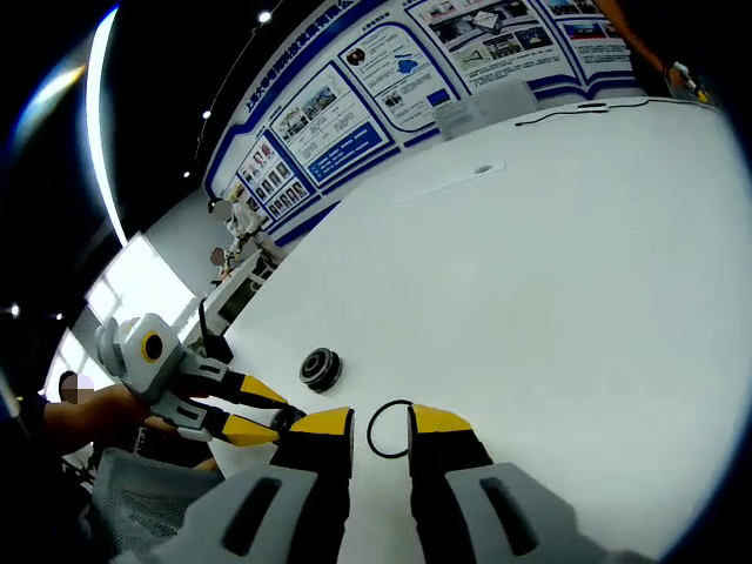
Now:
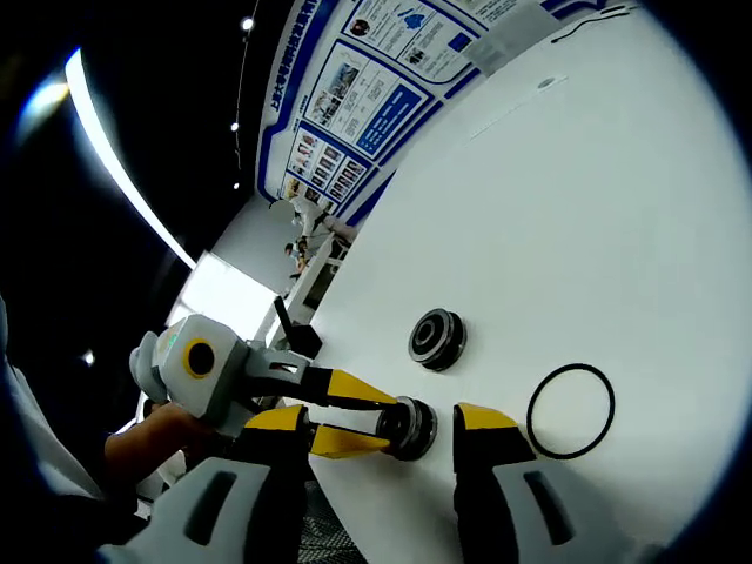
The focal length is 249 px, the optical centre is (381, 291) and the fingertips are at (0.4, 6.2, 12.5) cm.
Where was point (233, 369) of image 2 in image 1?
[172, 364]
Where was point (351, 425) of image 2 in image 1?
[253, 418]
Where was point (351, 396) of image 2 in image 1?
[260, 394]
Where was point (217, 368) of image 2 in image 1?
[162, 358]
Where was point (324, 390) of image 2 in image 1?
[238, 388]
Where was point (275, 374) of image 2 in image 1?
[203, 373]
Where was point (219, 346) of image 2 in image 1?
[166, 341]
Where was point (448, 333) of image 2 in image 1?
[327, 365]
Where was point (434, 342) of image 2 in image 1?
[316, 370]
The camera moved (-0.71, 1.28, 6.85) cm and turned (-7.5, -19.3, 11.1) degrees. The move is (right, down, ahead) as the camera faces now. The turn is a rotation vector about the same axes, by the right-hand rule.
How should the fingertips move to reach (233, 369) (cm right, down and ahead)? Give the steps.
Match in image 1: (172, 364)
Lens distortion: too large to triangulate
Estimated depth ≈ 15.3 cm
Right of the camera ≈ -10.8 cm
Down from the camera ≈ 5.7 cm
Offset = (right, down, depth) - fingertips = (-10.8, 5.7, 15.3) - (0.4, 6.2, 12.5) = (-11.2, -0.5, 2.8) cm
Would the fingertips close on that exact spot? no
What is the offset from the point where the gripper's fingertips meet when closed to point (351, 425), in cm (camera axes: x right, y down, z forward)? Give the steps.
Match in image 1: (253, 418)
Lens distortion: too large to triangulate
Estimated depth ≈ 21.5 cm
Right of the camera ≈ -2.8 cm
Down from the camera ≈ 13.0 cm
Offset = (right, down, depth) - fingertips = (-2.8, 13.0, 21.5) - (0.4, 6.2, 12.5) = (-3.2, 6.8, 9.0) cm
Would the fingertips close on that exact spot? no
